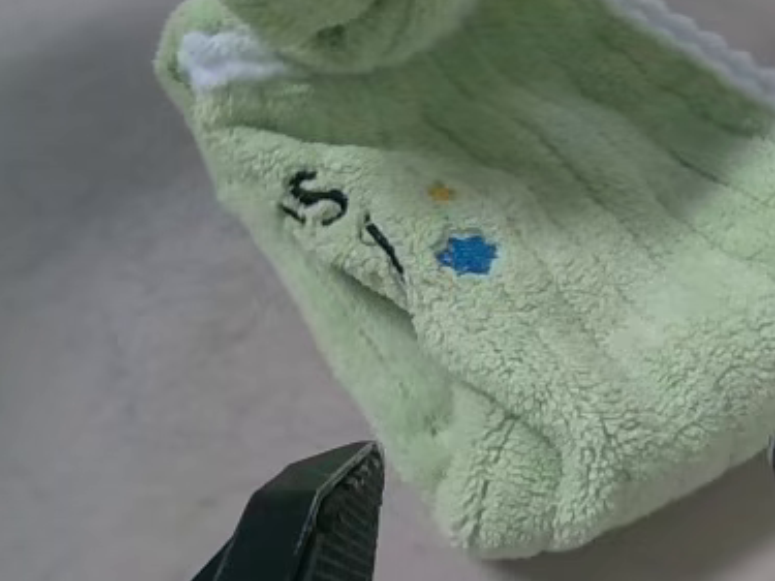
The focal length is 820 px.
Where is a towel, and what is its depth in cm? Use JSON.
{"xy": [579, 315], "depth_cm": 14.9}
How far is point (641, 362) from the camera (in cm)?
14.1
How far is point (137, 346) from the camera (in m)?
0.19
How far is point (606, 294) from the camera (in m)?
0.15
